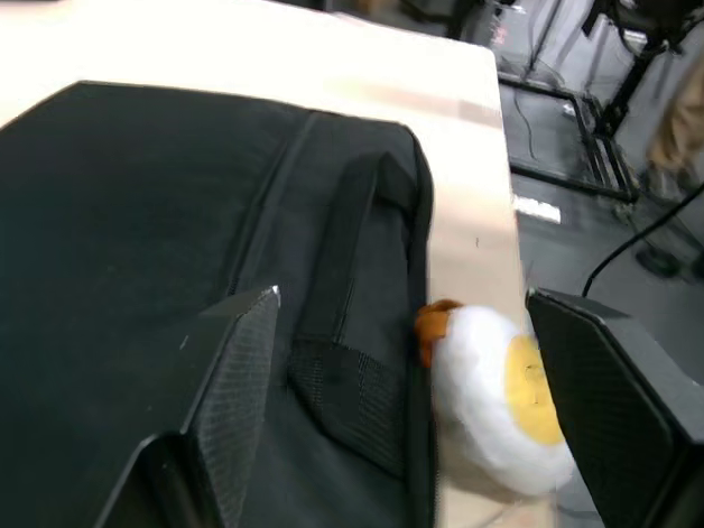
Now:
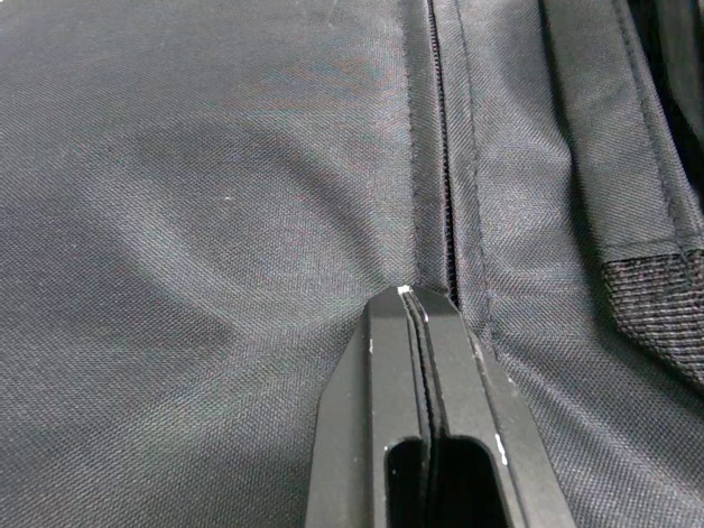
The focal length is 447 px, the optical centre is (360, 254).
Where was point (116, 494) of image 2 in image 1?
out of view
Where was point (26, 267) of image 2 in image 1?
out of view
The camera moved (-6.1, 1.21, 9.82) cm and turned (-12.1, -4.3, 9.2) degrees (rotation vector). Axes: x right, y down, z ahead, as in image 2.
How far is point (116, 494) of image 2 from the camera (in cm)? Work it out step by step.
In image 1: out of view, so can't triangulate
Depth by eye ~ 8.1 cm
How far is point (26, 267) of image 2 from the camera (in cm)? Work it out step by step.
In image 1: out of view, so can't triangulate
Depth by eye ~ 10.6 cm
